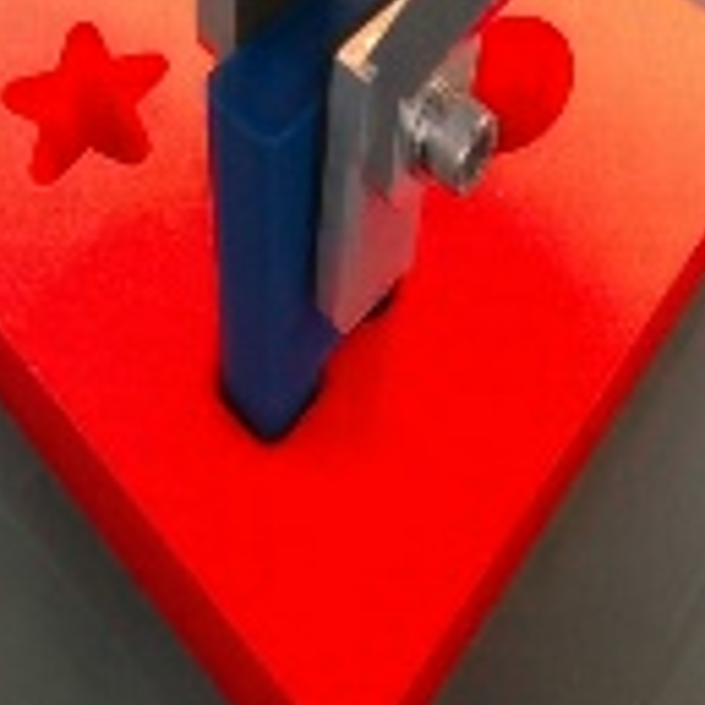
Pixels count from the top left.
The 3D distance between the spot at [73, 128] and the spot at [166, 19] comes to 1 inch.
The 3D distance between the spot at [336, 680] and the spot at [664, 265] comes to 4 inches.
The 3D distance between the spot at [407, 139] and the spot at [407, 582] comes to 2 inches.
From the viewpoint of this photo, the spot at [73, 128] is 8 inches away.
